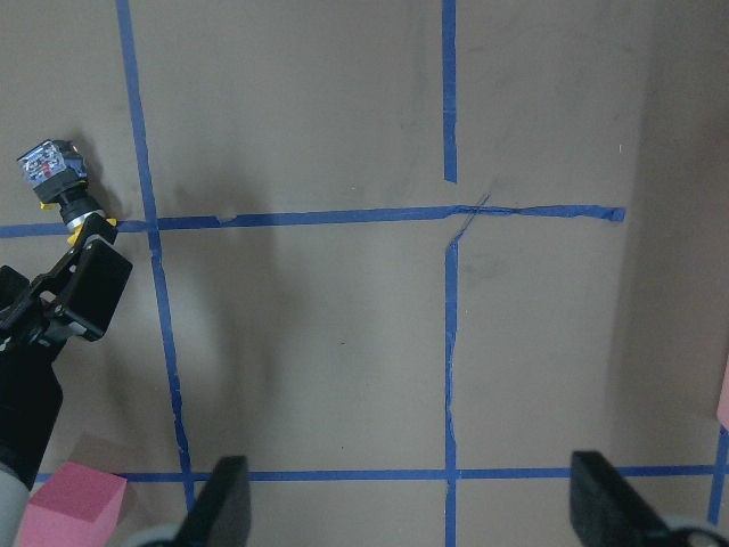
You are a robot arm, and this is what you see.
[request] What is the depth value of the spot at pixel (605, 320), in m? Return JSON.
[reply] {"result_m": 0.433}
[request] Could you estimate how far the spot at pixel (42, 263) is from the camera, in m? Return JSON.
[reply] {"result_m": 0.441}
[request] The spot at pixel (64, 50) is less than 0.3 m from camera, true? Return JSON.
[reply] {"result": false}
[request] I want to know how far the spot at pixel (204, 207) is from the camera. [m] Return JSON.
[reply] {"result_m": 0.423}
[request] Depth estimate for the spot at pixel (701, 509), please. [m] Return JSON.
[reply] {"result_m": 0.474}
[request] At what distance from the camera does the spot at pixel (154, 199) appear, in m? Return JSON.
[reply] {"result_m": 0.423}
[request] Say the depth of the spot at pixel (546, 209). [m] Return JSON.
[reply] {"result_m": 0.412}
